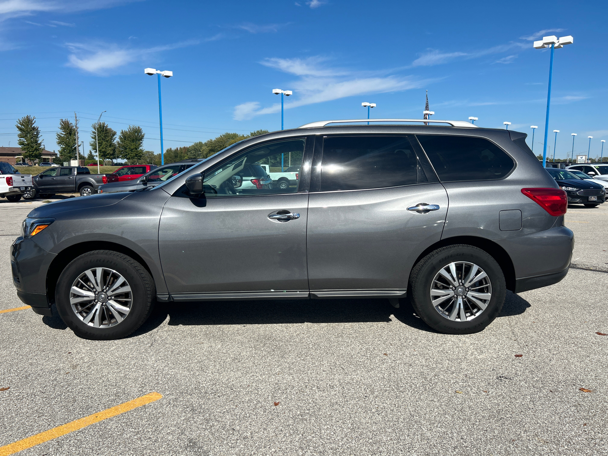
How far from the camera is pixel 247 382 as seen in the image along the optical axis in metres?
3.20

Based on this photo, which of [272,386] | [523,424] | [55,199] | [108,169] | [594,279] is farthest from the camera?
[108,169]

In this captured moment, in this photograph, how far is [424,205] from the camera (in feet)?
12.7

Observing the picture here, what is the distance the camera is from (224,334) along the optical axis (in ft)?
13.5

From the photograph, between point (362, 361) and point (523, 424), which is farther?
point (362, 361)

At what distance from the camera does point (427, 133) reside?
4145 millimetres

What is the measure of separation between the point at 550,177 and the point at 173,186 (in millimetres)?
3420

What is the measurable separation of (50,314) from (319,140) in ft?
9.52

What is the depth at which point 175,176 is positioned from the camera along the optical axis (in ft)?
13.6

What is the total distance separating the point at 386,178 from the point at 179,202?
6.04ft

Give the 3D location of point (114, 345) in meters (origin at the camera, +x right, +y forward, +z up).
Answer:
(-1.65, 3.88, -1.02)

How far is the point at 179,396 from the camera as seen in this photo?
9.86ft

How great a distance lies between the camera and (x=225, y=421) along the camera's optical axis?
8.89 feet

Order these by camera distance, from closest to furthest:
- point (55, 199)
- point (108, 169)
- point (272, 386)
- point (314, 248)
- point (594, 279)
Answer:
1. point (272, 386)
2. point (314, 248)
3. point (594, 279)
4. point (55, 199)
5. point (108, 169)

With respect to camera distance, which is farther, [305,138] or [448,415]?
[305,138]

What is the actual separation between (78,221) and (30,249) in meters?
0.51

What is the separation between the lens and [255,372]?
335cm

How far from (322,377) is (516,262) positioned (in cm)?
205

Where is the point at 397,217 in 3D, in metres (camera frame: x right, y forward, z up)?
(0.81, 3.84, 0.09)

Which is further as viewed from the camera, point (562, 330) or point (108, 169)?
point (108, 169)

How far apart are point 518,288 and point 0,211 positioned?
1832 centimetres

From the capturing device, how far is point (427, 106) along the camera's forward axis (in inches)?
1941

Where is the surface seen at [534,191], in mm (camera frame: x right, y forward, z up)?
(2043, 3961, 325)
